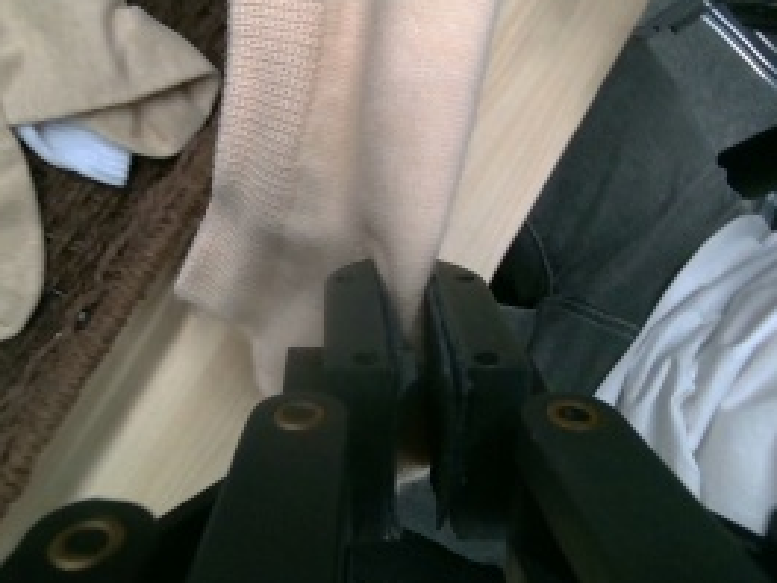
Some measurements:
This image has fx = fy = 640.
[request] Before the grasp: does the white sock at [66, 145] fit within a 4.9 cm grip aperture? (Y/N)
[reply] Y
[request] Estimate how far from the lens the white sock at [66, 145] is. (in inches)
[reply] 10.8 in
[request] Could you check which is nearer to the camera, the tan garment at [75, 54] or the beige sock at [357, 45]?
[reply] The beige sock
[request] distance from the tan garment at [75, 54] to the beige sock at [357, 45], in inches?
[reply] 8.2 in
